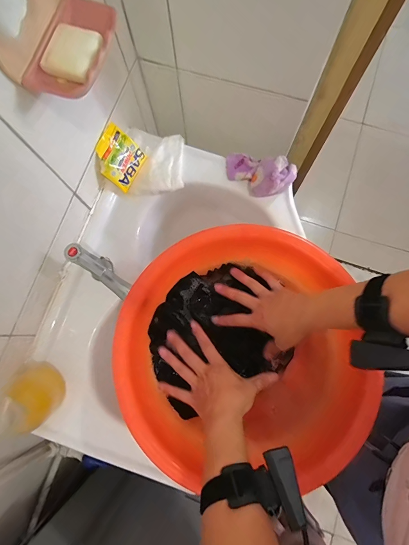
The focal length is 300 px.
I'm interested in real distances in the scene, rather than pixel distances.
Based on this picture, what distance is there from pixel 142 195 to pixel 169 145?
120 millimetres

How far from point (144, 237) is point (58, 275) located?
0.171 m

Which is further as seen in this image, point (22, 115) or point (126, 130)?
point (126, 130)

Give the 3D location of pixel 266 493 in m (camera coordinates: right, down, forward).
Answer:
(0.062, 0.221, 0.299)

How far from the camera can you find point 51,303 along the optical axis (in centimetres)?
53.5

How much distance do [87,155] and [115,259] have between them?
0.189 metres

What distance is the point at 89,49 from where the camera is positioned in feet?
1.119

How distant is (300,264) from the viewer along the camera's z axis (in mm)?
468

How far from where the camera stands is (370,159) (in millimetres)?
1483

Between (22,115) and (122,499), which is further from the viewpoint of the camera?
(122,499)

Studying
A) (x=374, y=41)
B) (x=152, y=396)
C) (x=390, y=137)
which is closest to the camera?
(x=152, y=396)

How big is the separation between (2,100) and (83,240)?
10.46 inches

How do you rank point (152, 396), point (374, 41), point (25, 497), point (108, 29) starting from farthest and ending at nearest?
point (25, 497)
point (374, 41)
point (152, 396)
point (108, 29)

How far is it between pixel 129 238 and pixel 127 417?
0.326m

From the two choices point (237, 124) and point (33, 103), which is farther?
point (237, 124)

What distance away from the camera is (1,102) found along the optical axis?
1.077 ft

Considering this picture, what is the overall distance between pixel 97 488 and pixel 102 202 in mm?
681

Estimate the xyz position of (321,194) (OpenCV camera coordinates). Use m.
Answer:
(0.670, -0.450, 1.721)

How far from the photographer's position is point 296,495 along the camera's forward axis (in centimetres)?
30.1

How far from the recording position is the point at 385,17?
469mm

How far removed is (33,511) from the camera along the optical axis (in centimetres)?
73.8

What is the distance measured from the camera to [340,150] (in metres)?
1.505

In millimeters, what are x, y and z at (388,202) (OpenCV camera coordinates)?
(955, -364, 1556)
